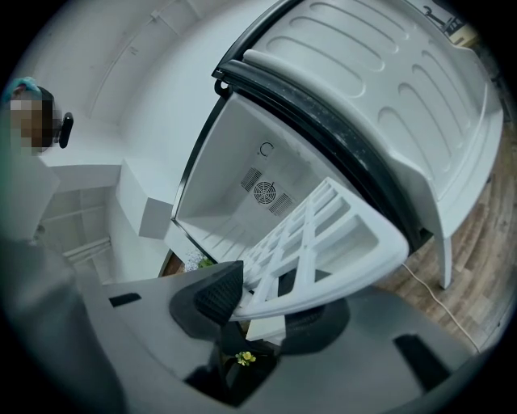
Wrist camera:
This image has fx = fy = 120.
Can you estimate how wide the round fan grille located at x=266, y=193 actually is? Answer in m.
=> About 0.078 m across.
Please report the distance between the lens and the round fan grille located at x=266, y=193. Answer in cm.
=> Close to 42.7 cm.
